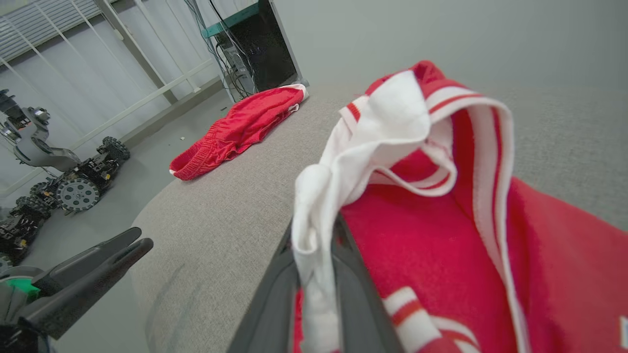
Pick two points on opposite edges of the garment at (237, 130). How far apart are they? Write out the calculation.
Actual span: about 6.6 cm
Endpoints: (225, 116), (251, 145)
Span in the image = sqrt((251 - 225)^2 + (145 - 116)^2) = 39 px
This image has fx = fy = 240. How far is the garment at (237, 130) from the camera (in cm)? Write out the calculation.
Distance from the camera = focal length * actual span / span in the image = 240 * 6.6 / 39 = 40.6 cm
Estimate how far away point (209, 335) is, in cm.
18.9
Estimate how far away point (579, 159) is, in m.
0.163
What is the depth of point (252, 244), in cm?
22.8
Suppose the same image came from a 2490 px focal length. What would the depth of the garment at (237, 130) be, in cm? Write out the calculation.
Distance from the camera = focal length * actual span / span in the image = 2490 * 6.6 / 39 = 421.4 cm
